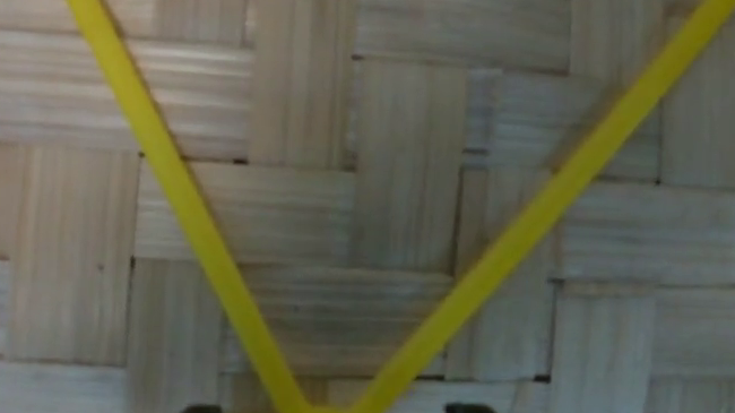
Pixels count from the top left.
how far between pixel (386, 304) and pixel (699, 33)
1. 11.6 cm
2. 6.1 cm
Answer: 2
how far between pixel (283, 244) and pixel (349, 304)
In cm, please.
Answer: 1.2 cm
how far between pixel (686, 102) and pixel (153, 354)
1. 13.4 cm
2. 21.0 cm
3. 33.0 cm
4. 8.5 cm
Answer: 4
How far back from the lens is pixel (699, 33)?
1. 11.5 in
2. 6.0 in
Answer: 2
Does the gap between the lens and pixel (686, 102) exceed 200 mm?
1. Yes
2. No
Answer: 2
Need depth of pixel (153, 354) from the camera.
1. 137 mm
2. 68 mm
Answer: 1
